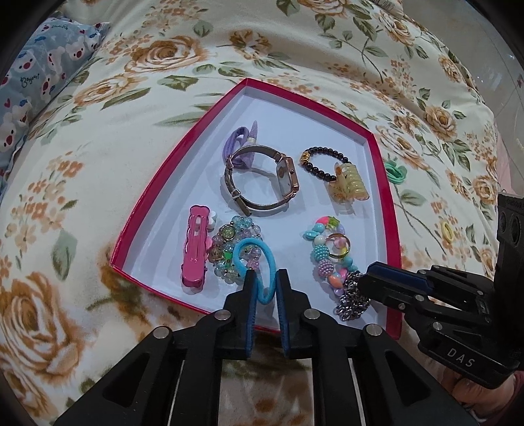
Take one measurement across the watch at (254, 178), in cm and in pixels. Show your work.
Physical size ≈ 5.8 cm
Edges: (226, 186), (294, 167)
Size in pixels = √((294 − 226)² + (186 − 167)²) = 71 px
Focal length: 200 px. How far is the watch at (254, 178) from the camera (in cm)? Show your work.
Distance from the camera = focal length × physical size ÷ size in pixels = 200 × 5.8 ÷ 71 = 16.3 cm
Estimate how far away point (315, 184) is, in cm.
20.2
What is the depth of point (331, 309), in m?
0.14
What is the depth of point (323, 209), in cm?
18.9
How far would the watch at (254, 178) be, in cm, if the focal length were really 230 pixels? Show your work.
Distance from the camera = focal length × physical size ÷ size in pixels = 230 × 5.8 ÷ 71 = 18.8 cm
